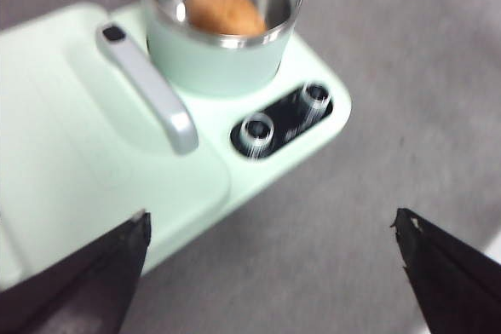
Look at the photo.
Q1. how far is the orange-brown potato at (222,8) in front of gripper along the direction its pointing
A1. 28.4 centimetres

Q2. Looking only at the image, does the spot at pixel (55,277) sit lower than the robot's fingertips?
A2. yes

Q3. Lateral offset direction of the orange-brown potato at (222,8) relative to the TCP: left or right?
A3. left

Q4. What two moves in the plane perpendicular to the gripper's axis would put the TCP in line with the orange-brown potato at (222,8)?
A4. left: 5.0 centimetres and up: 5.0 centimetres

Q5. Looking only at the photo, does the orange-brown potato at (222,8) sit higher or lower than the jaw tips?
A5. higher

